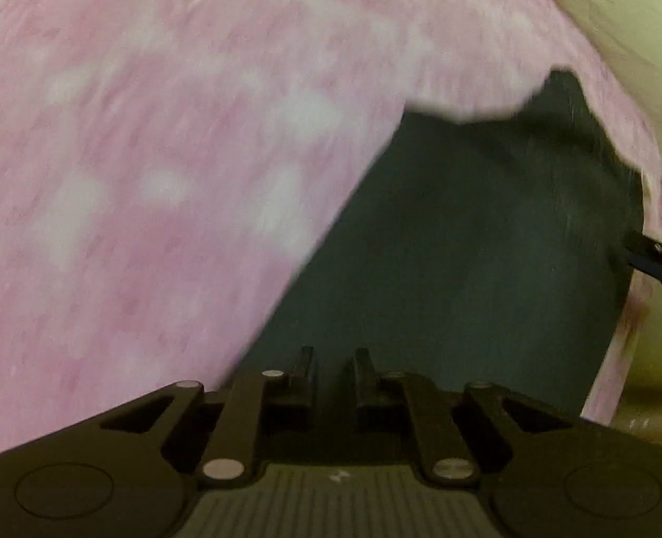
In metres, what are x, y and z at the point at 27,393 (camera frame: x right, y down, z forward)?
(-0.142, 0.057, 0.133)

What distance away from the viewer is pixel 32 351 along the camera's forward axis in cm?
14.0

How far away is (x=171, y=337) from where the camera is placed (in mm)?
172

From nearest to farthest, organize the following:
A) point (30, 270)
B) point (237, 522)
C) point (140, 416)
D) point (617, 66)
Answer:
point (237, 522) < point (140, 416) < point (30, 270) < point (617, 66)

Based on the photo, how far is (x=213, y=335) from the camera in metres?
0.180

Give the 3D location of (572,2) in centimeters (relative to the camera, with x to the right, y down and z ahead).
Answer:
(46.9, -53.2, 52.1)

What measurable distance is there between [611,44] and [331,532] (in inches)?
34.56

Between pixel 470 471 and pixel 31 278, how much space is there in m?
0.194

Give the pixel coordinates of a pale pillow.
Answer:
(640, 21)

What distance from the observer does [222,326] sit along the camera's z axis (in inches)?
7.20

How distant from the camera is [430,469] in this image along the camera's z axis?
0.061m

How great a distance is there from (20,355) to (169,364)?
7.8cm

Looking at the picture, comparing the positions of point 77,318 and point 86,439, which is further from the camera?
point 77,318

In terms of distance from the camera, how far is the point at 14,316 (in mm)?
139

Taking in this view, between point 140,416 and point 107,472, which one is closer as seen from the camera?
point 107,472

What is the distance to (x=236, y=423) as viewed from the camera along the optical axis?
0.078m

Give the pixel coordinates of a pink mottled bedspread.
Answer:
(113, 164)

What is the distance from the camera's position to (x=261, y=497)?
0.057 metres

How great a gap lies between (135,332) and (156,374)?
0.87 inches
